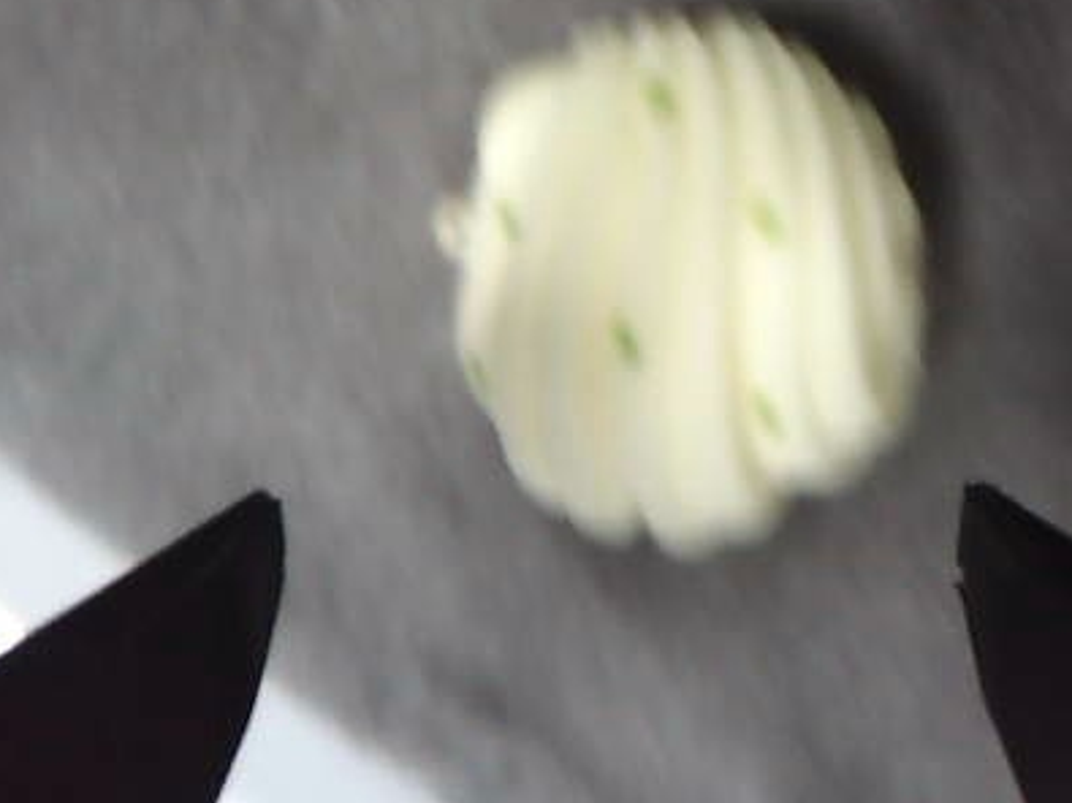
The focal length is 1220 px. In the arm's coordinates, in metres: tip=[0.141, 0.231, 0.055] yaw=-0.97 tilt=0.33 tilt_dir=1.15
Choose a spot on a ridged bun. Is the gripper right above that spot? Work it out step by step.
Ridged bun: at (690, 283)
Where the gripper would land: (641, 499)
Gap right in the picture ≈ 0.006 m
Gap up in the picture ≈ 0.024 m
Picture right, in the arm's axes = (cos(yaw), sin(yaw)) = (cos(-0.97), sin(-0.97)) = (0.565, -0.825)
Picture up, in the arm's axes = (-sin(yaw), cos(yaw)) = (0.825, 0.565)
Move = gap right × picture right + gap up × picture up = 0.006 × (0.565, -0.825) + 0.024 × (0.825, 0.565) = (0.023, 0.009) m
Goal = tip + move = (0.141, 0.231) + (0.023, 0.009) = (0.164, 0.240) m
Distance to move = √(0.023² + 0.009²) = 0.025 m
Lined up (within 0.02 m)? 0.025 ≥ 0.02, so no
